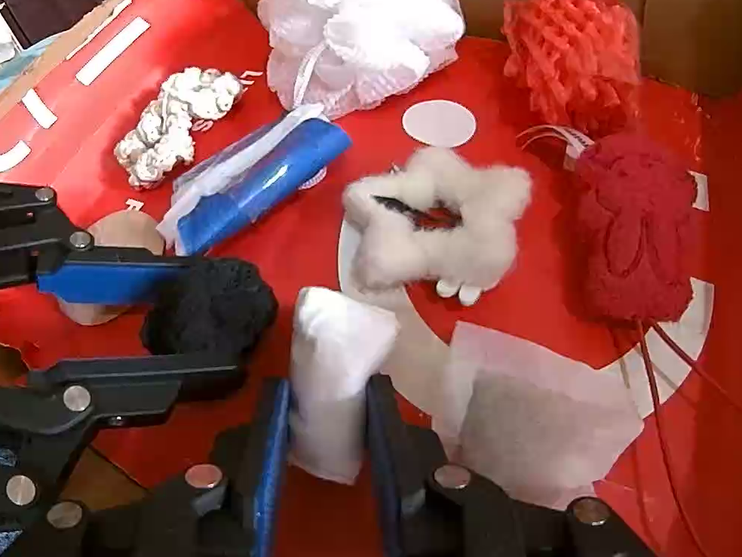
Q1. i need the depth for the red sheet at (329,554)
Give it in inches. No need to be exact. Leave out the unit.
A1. 4

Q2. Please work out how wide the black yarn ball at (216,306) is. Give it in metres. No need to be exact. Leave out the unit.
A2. 0.04

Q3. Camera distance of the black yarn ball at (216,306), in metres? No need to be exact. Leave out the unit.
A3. 0.12

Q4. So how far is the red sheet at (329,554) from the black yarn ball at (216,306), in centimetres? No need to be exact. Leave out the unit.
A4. 7

